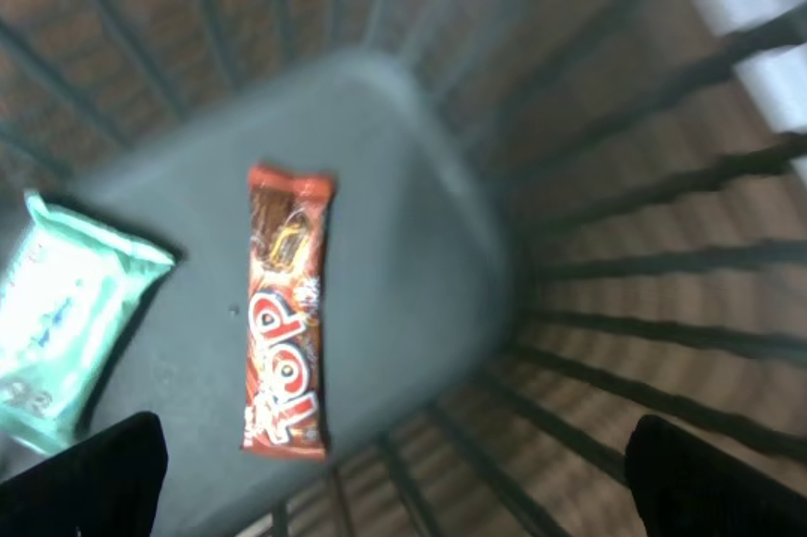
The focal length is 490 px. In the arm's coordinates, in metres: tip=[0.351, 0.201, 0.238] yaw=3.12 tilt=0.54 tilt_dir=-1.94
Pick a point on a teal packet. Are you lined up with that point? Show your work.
Teal packet: pixel (15, 376)
Where the gripper would land: (321, 340)
Error right in the picture ≈ -0.163 m
Error up in the picture ≈ -0.017 m
Picture right, in the arm's axes = (cos(yaw), sin(yaw)) = (cos(3.12), sin(3.12)) = (-1.000, 0.022)
Picture up, in the arm's axes = (-sin(yaw), cos(yaw)) = (-0.022, -1.000)
Move = error right · picture right + error up · picture up = -0.163 · (-1.000, 0.022) + (-0.017) · (-0.022, -1.000) = (0.163, 0.013) m
Goal = tip + move = (0.351, 0.201) + (0.163, 0.013) = (0.514, 0.214) m
Length of the move = √(0.163² + 0.013²) = 0.164 m
Lined up (within 0.02 m)? 0.164 ≥ 0.02, so no
